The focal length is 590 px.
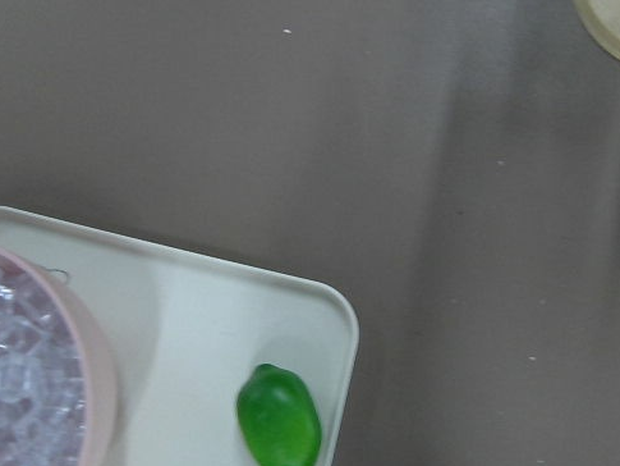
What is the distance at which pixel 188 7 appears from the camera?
1.501 ft

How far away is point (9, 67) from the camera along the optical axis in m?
0.481

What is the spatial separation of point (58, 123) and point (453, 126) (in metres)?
0.299

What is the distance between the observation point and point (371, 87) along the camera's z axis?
1.386 feet

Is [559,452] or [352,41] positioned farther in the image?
[352,41]

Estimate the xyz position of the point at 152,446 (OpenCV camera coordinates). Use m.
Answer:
(-0.109, 0.148, 0.418)

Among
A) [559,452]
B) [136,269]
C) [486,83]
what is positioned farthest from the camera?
[136,269]

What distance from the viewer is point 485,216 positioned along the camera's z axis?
15.58 inches

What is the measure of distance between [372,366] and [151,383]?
157 mm

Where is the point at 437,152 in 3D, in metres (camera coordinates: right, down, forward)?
(0.089, -0.056, 0.407)

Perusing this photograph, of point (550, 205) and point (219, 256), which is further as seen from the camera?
point (219, 256)

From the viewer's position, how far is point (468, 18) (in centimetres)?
41.5

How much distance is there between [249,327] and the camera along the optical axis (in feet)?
1.361

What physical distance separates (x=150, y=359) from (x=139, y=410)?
0.118 feet

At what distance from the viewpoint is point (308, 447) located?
36.1 cm

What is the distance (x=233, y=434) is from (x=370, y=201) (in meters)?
0.185

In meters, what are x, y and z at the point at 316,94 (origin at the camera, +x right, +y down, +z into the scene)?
(0.005, -0.101, 0.430)

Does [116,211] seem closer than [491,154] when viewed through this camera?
No

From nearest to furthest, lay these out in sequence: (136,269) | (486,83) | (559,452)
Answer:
(559,452) < (486,83) < (136,269)

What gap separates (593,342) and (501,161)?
0.133 meters

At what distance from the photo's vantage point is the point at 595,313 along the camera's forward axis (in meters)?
0.375

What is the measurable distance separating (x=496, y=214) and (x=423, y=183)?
0.054m

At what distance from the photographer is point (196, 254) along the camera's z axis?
0.430m
